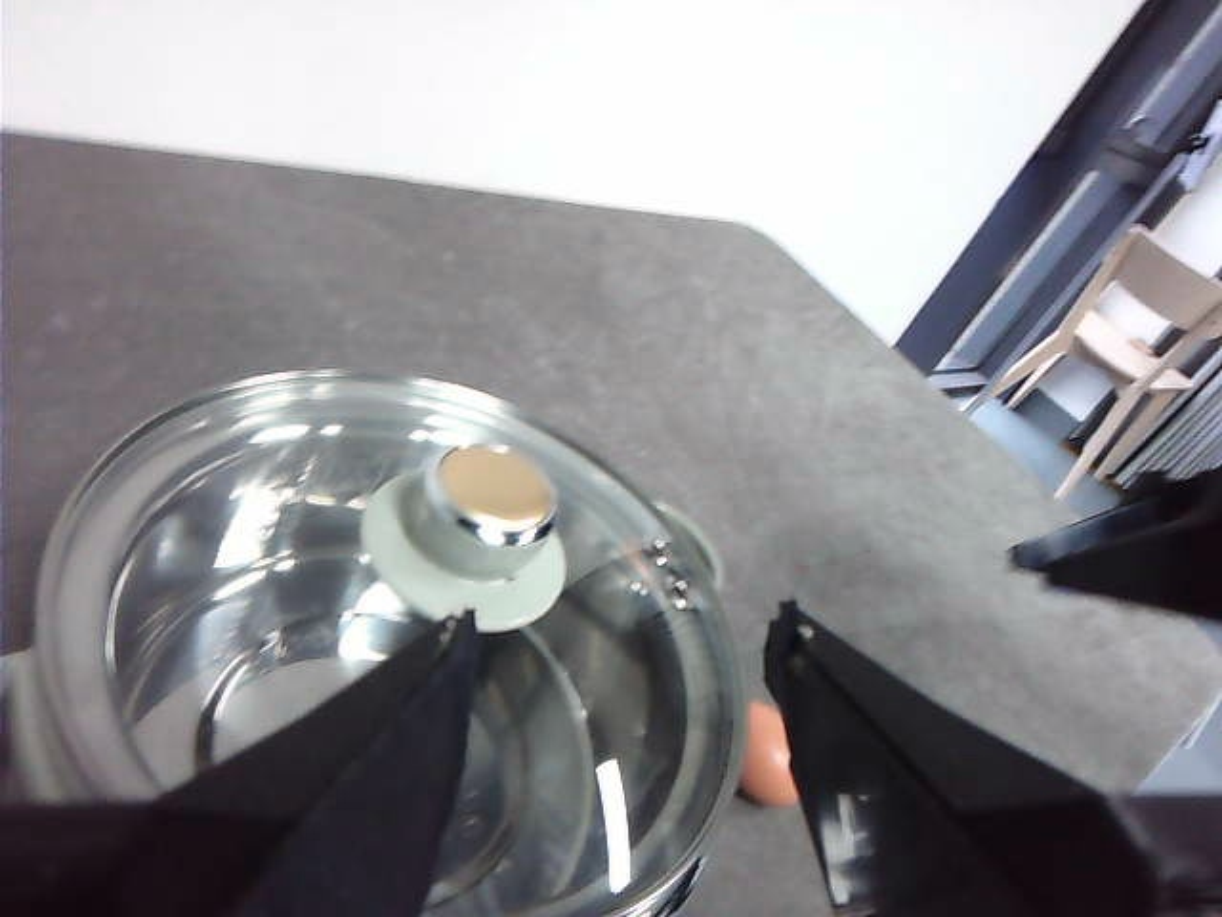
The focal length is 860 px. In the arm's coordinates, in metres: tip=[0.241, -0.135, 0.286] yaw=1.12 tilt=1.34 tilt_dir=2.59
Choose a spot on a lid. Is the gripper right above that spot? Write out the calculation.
Lid: pixel (281, 526)
Going straight down, the gripper lands: below the picture
Gap right in the picture: about -0.078 m
Gap up in the picture: about 0.180 m
Picture right, in the arm's axes = (cos(yaw), sin(yaw)) = (cos(1.12), sin(1.12)) = (0.436, 0.900)
Picture up, in the arm's axes = (-sin(yaw), cos(yaw)) = (-0.900, 0.436)
Move = gap right * picture right + gap up * picture up = -0.078 * (0.436, 0.900) + 0.180 * (-0.900, 0.436) = (-0.196, 0.008) m
New position = tip + move = (0.241, -0.135) + (-0.196, 0.008) = (0.045, -0.127) m
Length of the move = sqrt((-0.196)^2 + 0.008^2) = 0.196 m
Lined up (within 0.02 m)? 0.196 >= 0.02, so no
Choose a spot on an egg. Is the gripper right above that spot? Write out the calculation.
Egg: pixel (766, 782)
Going straight down, the gripper lands: below the picture
Gap right in the picture: about 0.010 m
Gap up in the picture: about -0.034 m (measured parallel to the ground, though from here the point appears above the landing spot)
Picture right, in the arm's axes = (cos(yaw), sin(yaw)) = (cos(1.12), sin(1.12)) = (0.436, 0.900)
Picture up, in the arm's axes = (-sin(yaw), cos(yaw)) = (-0.900, 0.436)
Move = gap right * picture right + gap up * picture up = 0.010 * (0.436, 0.900) + (-0.034) * (-0.900, 0.436) = (0.035, -0.006) m
New position = tip + move = (0.241, -0.135) + (0.035, -0.006) = (0.276, -0.141) m
Length of the move = sqrt(0.035^2 + (-0.006)^2) = 0.036 m
Lined up (within 0.02 m)? 0.036 >= 0.02, so no
